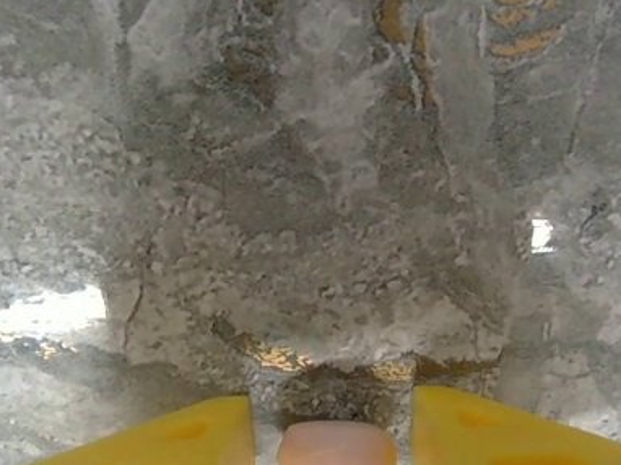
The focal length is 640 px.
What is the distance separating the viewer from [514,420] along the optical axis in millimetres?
79

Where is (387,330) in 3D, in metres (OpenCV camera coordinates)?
(0.011, 0.013, 0.088)

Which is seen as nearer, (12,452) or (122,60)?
(122,60)

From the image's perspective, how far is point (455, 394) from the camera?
89 mm

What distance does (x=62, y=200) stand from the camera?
0.254ft

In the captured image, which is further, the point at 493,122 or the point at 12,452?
the point at 12,452

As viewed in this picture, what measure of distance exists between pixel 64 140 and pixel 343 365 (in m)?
0.047

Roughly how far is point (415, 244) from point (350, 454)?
31mm

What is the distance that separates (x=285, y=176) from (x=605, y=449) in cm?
4.7

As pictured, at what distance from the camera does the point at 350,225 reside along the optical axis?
0.079m

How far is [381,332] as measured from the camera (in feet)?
0.288

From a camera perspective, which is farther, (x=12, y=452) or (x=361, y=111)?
(x=12, y=452)

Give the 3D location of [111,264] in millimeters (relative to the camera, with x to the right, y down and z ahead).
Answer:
(-25, 4, 82)

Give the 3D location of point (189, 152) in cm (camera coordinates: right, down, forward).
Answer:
(-1.4, -1.0, 7.4)

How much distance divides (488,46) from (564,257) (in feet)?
0.100

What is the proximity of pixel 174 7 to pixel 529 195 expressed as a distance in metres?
0.047

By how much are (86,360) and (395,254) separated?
0.146 feet

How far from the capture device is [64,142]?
0.241 ft

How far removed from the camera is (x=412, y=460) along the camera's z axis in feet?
0.315

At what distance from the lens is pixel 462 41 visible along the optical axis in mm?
68

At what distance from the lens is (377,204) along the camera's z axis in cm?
7.8
